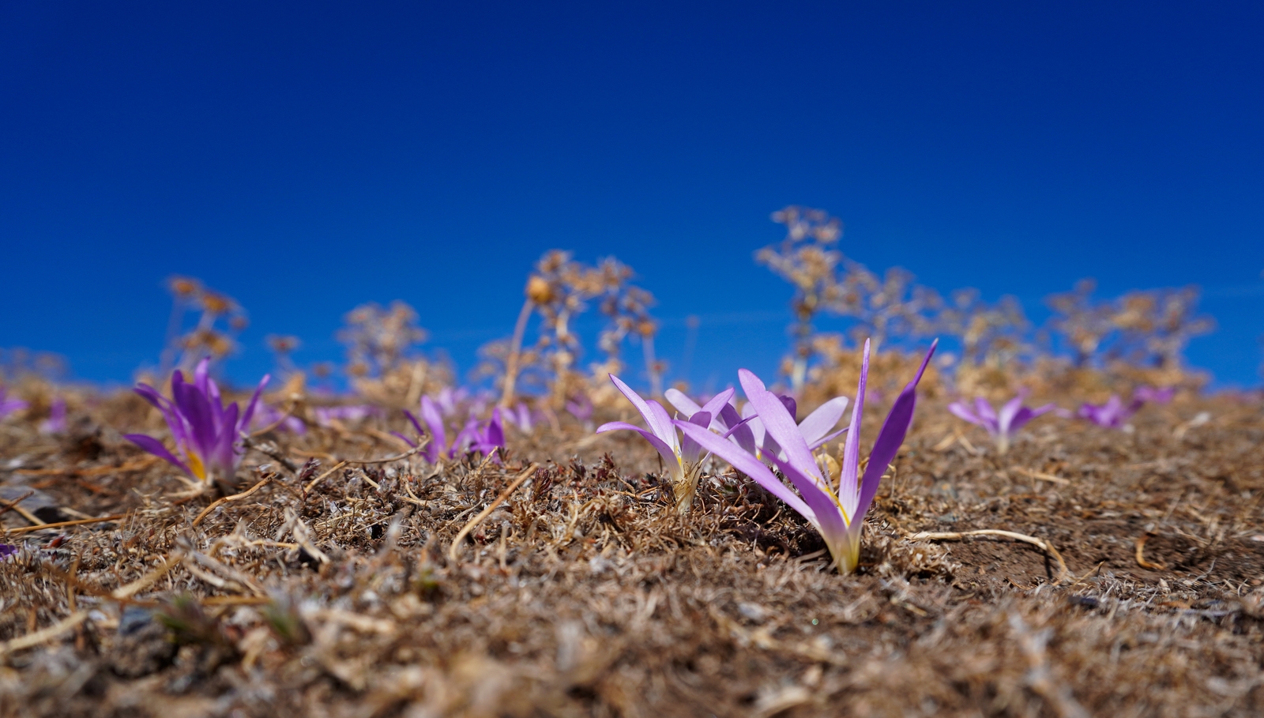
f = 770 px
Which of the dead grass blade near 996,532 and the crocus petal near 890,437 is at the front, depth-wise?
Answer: The crocus petal.
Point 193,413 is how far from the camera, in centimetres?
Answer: Roughly 19 cm.
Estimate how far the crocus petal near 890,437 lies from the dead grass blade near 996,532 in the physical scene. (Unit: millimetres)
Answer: Roughly 57 mm.
